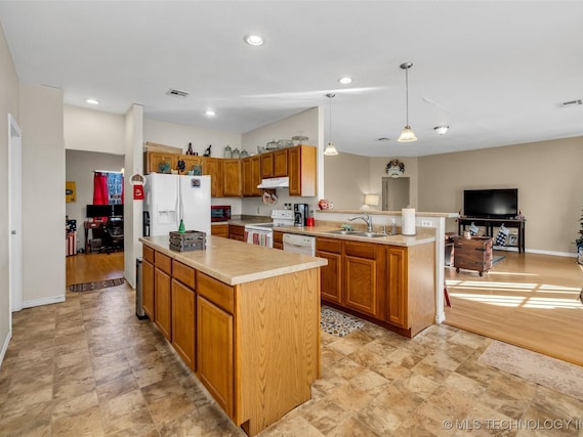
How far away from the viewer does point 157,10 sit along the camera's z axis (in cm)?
223

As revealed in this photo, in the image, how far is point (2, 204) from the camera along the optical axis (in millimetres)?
2503

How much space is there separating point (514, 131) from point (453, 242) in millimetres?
2856

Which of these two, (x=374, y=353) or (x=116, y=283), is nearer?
(x=374, y=353)

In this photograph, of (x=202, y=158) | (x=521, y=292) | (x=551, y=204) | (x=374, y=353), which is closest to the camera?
(x=374, y=353)

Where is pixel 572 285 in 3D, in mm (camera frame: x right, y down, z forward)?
(4159, 986, 4198)

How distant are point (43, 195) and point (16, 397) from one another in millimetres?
2600

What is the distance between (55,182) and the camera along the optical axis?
149 inches

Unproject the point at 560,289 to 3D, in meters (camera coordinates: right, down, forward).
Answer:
(3.80, 1.00, 4.00)

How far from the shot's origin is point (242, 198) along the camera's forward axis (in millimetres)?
6231

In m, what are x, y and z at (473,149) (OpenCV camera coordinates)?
(4.89, -1.84, 7.70)

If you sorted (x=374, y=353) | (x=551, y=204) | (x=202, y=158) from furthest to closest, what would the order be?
(x=551, y=204) → (x=202, y=158) → (x=374, y=353)

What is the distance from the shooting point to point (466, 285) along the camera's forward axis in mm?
4284

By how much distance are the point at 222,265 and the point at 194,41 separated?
210 cm

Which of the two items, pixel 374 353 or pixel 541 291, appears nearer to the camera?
pixel 374 353

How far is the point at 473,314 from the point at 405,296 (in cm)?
120

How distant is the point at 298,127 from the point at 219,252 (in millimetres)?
3043

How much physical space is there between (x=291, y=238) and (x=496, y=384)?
243 cm

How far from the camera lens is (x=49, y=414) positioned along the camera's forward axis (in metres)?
1.80

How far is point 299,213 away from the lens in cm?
449

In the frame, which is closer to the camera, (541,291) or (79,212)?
(541,291)

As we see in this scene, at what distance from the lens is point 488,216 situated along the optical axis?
23.7 ft

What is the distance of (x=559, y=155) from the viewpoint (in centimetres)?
637
